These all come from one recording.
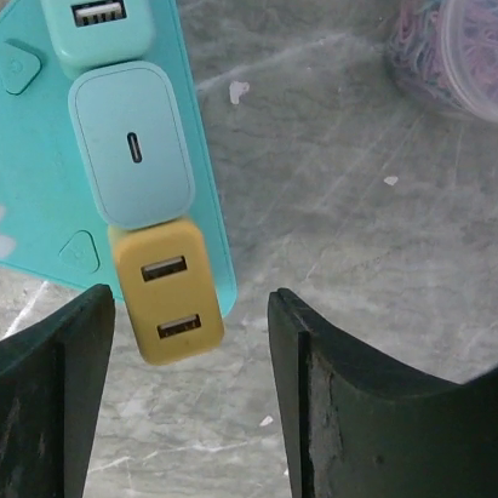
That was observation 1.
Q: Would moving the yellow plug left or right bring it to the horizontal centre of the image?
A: right
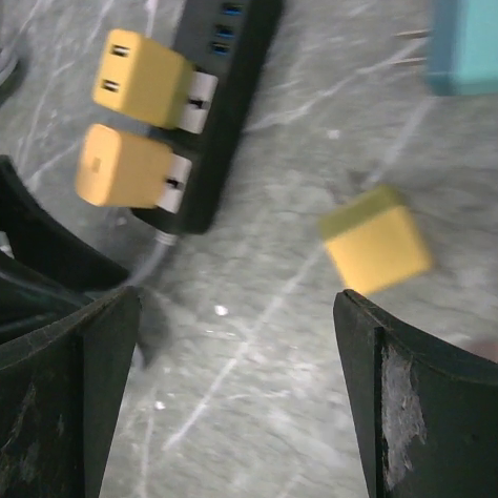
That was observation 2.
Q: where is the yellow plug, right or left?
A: left
